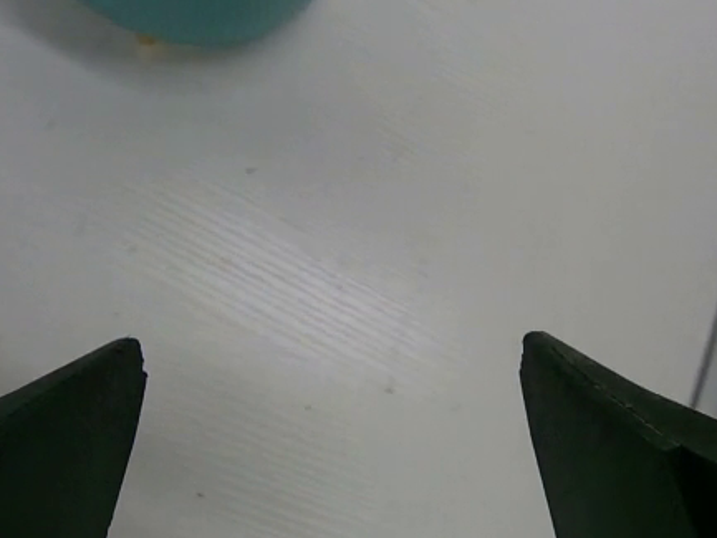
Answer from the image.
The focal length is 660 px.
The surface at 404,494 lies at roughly 0.317 meters from the camera.
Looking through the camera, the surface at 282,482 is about 0.298 meters away.
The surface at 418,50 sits 0.342 meters from the camera.
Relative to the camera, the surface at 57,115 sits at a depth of 0.280 meters.
